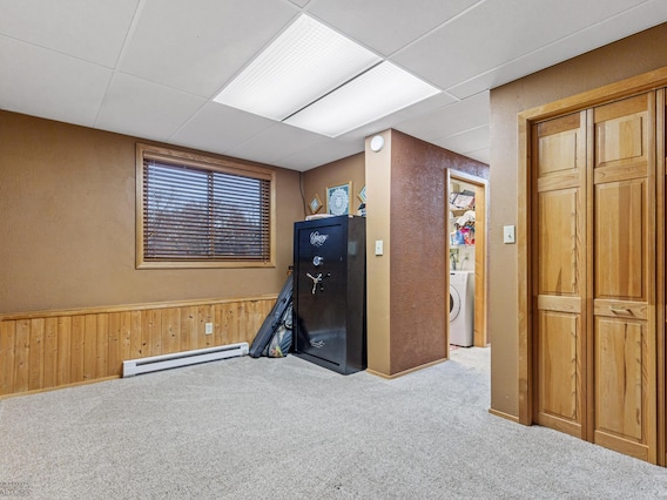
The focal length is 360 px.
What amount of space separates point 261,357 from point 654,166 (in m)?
3.67

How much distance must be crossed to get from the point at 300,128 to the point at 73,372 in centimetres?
293

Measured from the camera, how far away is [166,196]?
378cm

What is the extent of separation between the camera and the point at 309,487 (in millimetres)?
1695

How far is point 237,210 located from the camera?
169 inches

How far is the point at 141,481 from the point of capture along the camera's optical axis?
1753mm

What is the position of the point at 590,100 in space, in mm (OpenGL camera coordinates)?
(1494, 872, -2079)

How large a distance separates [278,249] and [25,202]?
8.13ft

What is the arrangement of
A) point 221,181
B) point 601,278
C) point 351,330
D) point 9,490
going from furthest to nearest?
point 221,181 > point 351,330 > point 601,278 > point 9,490

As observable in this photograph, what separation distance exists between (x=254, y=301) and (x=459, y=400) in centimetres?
248

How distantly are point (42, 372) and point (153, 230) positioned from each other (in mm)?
1505

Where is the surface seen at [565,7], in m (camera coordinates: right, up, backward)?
(1.11, 1.16, -1.71)

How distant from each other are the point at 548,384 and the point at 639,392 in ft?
1.51

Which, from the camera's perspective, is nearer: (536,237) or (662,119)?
(662,119)

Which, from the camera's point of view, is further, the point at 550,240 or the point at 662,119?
the point at 550,240

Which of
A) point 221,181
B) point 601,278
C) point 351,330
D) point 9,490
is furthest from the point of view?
point 221,181

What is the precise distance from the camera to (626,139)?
6.62 ft

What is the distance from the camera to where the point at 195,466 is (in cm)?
188

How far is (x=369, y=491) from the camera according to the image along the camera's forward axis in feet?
5.46

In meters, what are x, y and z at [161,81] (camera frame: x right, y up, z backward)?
(-1.16, 1.14, -2.44)

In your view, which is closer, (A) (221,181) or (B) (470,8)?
(B) (470,8)

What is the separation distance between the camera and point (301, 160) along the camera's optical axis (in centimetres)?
432

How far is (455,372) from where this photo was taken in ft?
11.3
